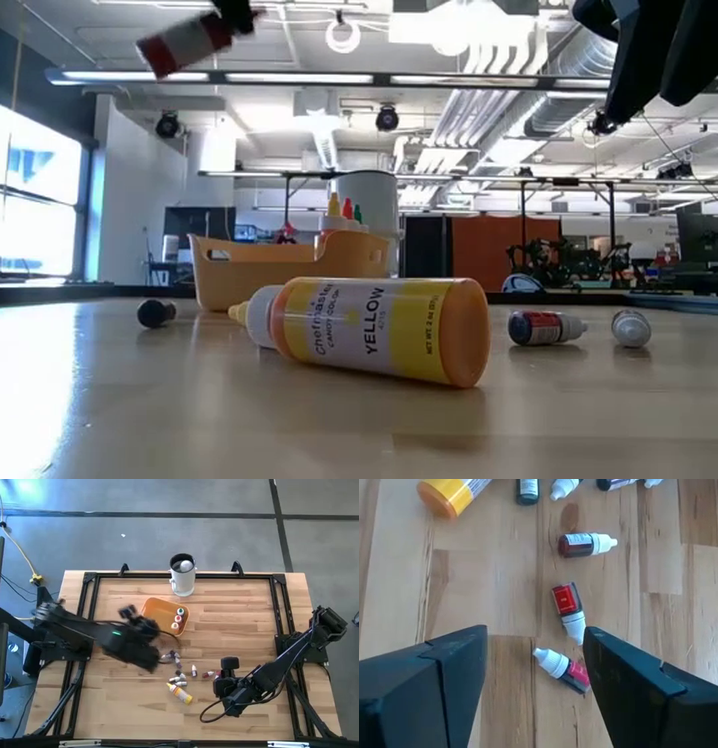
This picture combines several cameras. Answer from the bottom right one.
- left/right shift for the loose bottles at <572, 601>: right: 0.036 meters
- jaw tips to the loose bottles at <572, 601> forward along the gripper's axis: 0.106 meters
